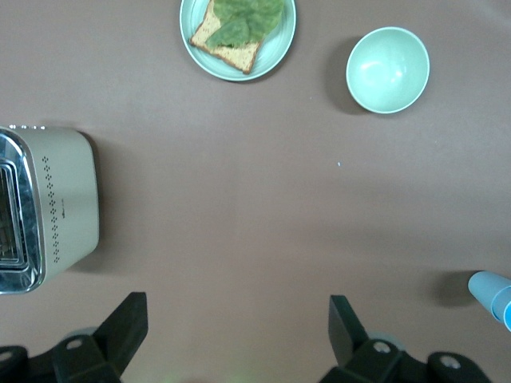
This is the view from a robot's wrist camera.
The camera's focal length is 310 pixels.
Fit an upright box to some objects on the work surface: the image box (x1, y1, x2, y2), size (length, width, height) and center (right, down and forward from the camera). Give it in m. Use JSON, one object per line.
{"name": "mint green bowl", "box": [346, 27, 430, 113], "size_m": [0.133, 0.126, 0.048], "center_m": [0.221, -0.203, 0.529]}

